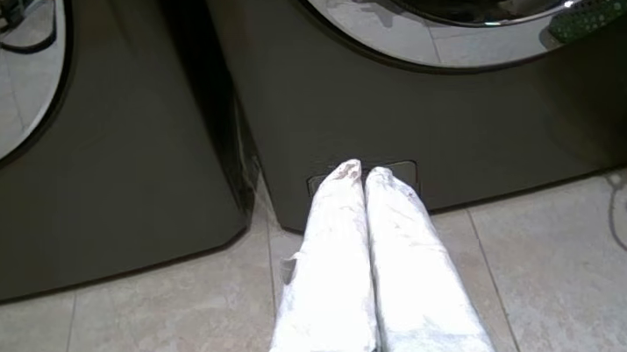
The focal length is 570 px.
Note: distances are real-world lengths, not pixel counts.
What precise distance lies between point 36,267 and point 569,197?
847 mm

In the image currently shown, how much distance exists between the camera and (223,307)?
0.891 m

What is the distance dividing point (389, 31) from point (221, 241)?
452mm

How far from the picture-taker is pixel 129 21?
2.114 feet

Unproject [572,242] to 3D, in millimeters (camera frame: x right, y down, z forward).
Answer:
(388, 99, 875)

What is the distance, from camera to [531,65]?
74.3cm

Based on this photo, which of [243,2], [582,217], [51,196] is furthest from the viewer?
[582,217]

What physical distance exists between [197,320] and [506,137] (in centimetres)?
53.4

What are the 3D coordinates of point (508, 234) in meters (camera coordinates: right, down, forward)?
(0.299, 0.090, 0.901)

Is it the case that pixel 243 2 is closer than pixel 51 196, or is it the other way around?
pixel 243 2

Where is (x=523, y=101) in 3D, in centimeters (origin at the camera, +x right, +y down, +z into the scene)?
(27.8, -10.0, 78.6)

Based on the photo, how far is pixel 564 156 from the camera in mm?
883

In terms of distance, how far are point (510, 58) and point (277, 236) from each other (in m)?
0.459

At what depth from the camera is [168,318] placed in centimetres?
89.4

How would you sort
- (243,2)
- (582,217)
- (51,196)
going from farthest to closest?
(582,217) → (51,196) → (243,2)

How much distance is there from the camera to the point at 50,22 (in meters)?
0.609

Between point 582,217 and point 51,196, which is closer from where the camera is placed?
point 51,196

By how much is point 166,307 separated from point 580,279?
0.629 m

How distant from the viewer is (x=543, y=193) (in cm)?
94.1

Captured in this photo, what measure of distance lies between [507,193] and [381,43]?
15.54 inches

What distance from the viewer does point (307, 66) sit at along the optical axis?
27.54 inches

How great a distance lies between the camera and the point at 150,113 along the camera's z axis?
2.401 feet
